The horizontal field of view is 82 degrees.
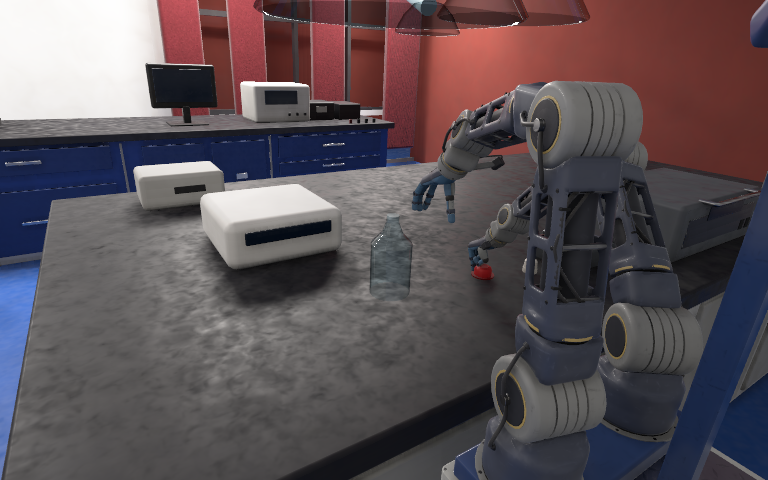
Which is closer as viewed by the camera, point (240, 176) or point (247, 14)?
point (240, 176)

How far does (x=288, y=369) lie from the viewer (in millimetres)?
893

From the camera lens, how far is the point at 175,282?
1.216m

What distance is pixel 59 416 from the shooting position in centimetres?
75.6

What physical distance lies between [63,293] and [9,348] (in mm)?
1759

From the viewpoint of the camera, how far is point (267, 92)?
4.093m

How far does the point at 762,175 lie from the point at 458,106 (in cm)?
365.4

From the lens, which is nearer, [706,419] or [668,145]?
[706,419]

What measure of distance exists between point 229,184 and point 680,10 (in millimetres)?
4047

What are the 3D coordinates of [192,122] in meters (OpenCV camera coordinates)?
(-1.707, -1.048, 3.955)

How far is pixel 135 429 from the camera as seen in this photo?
73.6cm

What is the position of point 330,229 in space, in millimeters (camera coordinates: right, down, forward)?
(-168, -33, 1392)

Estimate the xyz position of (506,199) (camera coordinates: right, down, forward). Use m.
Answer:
(0.583, -0.193, 2.112)

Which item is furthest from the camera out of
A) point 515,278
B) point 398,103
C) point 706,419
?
point 398,103

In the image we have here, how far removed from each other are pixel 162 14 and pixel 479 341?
16.486ft

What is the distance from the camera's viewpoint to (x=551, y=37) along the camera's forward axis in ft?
15.988

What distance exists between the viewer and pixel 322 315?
108.7 centimetres

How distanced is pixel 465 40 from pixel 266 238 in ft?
18.287

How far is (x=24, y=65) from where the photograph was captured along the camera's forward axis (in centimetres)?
443.0

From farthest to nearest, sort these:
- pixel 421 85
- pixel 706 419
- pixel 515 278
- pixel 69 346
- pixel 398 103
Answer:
pixel 421 85 > pixel 398 103 > pixel 515 278 > pixel 69 346 > pixel 706 419

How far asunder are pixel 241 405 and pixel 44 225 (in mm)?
3426

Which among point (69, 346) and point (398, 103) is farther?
point (398, 103)

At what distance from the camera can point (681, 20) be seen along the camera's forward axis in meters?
3.805
